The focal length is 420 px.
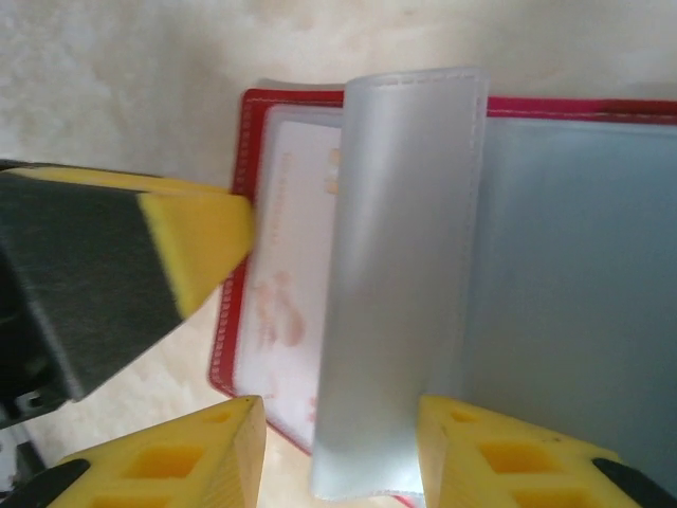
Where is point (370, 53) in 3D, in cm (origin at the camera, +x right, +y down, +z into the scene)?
(0.8, -5.3, 10.8)

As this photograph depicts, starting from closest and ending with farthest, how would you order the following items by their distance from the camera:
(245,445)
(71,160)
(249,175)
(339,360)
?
(245,445) → (339,360) → (249,175) → (71,160)

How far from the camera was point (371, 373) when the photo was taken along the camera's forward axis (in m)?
0.098

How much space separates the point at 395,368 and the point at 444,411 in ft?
0.059

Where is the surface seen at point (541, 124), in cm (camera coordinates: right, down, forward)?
(4.1, -2.7, 8.4)

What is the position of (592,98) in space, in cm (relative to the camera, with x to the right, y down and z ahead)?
(4.8, -3.0, 7.8)

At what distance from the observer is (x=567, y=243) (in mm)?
82

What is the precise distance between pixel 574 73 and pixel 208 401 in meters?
0.167

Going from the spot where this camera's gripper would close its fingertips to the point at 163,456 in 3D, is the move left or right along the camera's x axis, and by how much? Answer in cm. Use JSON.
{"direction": "left", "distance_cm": 3.1}

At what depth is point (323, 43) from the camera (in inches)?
4.63

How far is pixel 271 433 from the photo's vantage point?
0.488 ft

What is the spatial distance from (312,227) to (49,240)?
0.063 metres

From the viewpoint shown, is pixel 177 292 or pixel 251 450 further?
pixel 177 292

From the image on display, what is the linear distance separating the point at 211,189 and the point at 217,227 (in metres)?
0.030

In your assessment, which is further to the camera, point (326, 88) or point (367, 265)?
point (326, 88)

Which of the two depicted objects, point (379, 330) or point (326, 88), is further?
point (326, 88)

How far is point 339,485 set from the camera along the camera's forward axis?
0.104 metres

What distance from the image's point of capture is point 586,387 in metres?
0.082

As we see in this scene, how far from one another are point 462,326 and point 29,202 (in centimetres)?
10.1

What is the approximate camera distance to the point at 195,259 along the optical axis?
0.368 feet

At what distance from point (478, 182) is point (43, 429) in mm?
401

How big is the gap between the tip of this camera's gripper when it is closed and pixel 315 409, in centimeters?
1.5

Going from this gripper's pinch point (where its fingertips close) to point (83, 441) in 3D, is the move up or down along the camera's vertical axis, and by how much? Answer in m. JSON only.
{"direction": "down", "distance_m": 0.089}

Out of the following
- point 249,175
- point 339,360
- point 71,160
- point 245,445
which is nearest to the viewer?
point 245,445

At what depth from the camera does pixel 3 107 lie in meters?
0.326

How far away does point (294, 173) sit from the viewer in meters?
0.116

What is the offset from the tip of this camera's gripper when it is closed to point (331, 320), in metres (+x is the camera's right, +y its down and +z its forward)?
(-0.002, -0.020, 0.008)
